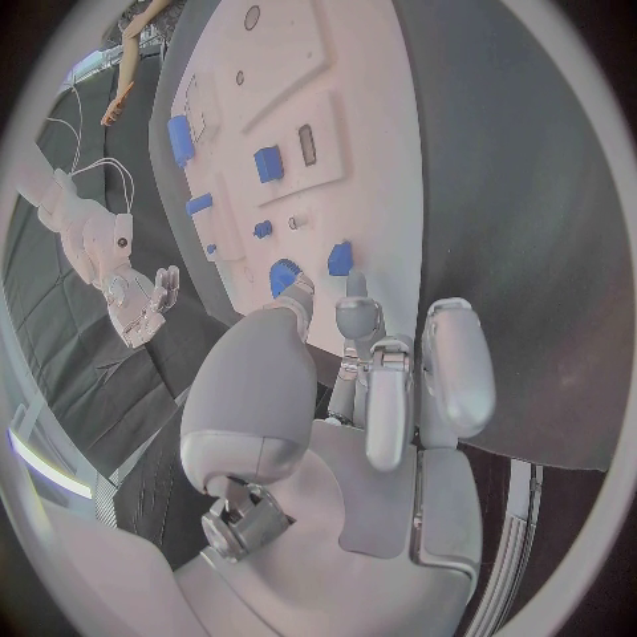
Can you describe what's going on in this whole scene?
A grey robotic hand, seen through a round wide-angle view, reaches toward a pale board with several blue pieces on it. Another robotic hand is off to the left over dark fabric-like material, and part of a person's arm shows near the top. The area around the board is mostly dark.
Give me the range from the camera to the peg at pixel x=340, y=259.
137mm
what is distance of the spot at pixel x=364, y=260 to the camera
143mm
Looking at this photo, is the spot at pixel x=285, y=138 or the spot at pixel x=264, y=256 farther from where the picture was taken?
The spot at pixel x=264, y=256
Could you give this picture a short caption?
Robot hand reaching toward a pale board
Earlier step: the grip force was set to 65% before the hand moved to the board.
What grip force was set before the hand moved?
The grip force was set to 65%.
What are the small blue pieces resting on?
A pale pinkish-white board
For this image, determine the depth of the spot at pixel x=244, y=283.
301mm
